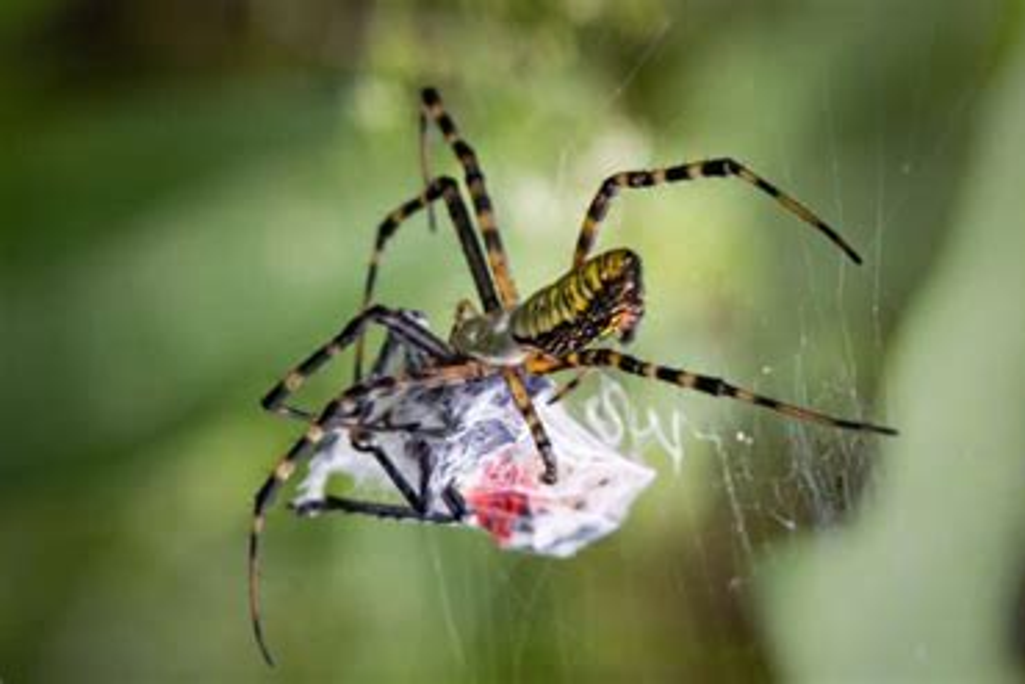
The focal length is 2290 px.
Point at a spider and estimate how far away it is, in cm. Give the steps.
Pixel: (497, 333)
Endpoints: (259, 494), (779, 189)
Apparent span = √((779 - 259)² + (494 - 189)²) = 603 px
Actual span ≈ 5.2 cm
Depth = focal length · actual span / apparent span = 2290 · 5.2 / 603 = 19.7 cm
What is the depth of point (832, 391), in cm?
18.4
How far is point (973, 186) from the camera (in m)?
0.21
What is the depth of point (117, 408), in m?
0.24
